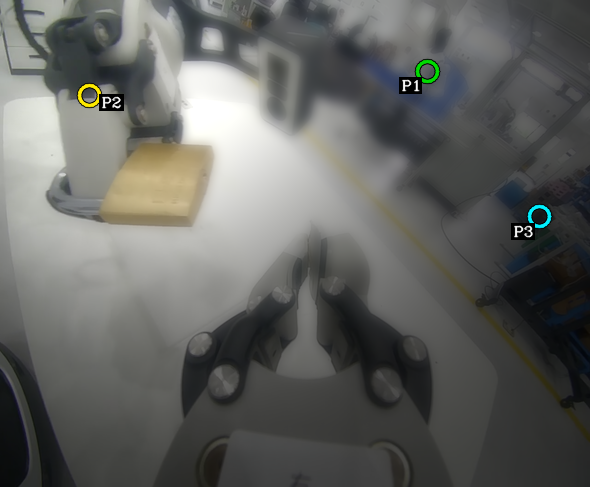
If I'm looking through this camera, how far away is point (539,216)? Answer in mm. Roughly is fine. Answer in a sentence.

I'd estimate 3631 mm.

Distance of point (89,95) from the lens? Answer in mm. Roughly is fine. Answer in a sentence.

I'd say 76 mm.

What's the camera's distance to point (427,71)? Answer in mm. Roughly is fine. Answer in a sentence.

Point (427,71) sits about 2681 mm away.

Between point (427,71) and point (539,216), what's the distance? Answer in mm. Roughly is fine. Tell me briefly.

approx 3308 mm

